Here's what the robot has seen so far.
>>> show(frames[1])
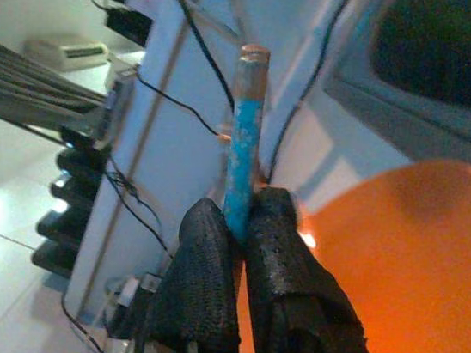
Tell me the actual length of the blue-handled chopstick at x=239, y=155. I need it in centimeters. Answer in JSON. {"estimate_cm": 4.8}
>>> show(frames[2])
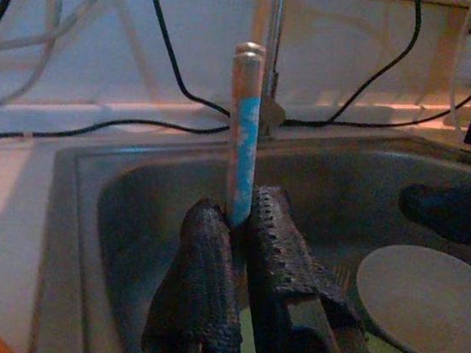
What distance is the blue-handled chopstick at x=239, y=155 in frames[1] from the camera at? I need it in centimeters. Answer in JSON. {"estimate_cm": 8.7}
